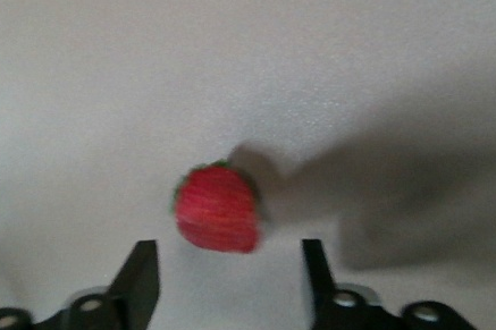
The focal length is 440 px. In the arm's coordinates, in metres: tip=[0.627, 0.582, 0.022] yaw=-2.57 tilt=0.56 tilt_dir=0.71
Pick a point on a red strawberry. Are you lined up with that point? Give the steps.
Red strawberry: at (216, 216)
Where the gripper would land: (239, 252)
Offset right in the picture ≈ -0.008 m
Offset up in the picture ≈ 0.016 m
Picture right, in the arm's axes = (cos(yaw), sin(yaw)) = (cos(-2.57), sin(-2.57)) = (-0.841, -0.541)
Picture up, in the arm's axes = (-sin(yaw), cos(yaw)) = (0.541, -0.841)
Move = offset right × picture right + offset up × picture up = -0.008 × (-0.841, -0.541) + 0.016 × (0.541, -0.841) = (0.015, -0.009) m
Target = tip + move = (0.627, 0.582) + (0.015, -0.009) = (0.642, 0.573) m
Length of the move = √(0.015² + (-0.009)²) = 0.017 m
Lined up (within 0.02 m)? 0.017 < 0.02, so yes
